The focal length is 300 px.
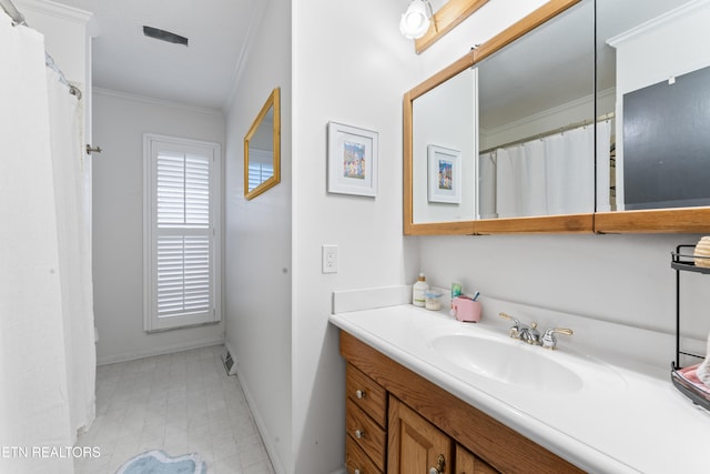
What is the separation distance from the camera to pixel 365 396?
3.73 ft

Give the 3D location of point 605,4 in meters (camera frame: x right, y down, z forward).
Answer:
(0.74, -0.68, 0.87)

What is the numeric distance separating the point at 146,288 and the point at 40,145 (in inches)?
87.7

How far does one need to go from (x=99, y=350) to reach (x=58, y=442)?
2.10m

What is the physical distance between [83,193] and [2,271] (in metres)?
1.07

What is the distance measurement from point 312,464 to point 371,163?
4.48 feet

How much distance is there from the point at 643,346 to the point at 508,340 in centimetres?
34

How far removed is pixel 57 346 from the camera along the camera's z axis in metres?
1.04

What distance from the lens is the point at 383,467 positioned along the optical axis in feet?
3.36

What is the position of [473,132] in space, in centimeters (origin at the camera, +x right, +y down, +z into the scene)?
(51, -45, 127)

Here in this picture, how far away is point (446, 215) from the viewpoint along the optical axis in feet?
4.43

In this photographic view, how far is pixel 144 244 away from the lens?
287cm

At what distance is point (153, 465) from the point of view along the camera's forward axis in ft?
4.87

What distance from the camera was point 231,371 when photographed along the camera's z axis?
8.21 feet

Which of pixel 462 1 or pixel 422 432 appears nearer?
pixel 422 432

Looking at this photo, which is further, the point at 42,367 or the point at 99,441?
the point at 99,441

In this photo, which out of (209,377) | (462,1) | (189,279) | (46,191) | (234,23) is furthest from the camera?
(189,279)

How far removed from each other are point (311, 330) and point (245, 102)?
184 cm

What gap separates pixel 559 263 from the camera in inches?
39.8

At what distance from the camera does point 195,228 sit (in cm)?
307

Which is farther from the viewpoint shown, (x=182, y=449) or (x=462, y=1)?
(x=182, y=449)

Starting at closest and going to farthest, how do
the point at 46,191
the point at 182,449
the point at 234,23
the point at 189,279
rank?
the point at 46,191
the point at 182,449
the point at 234,23
the point at 189,279

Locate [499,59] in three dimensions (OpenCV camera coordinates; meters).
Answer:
(0.56, -0.69, 1.15)
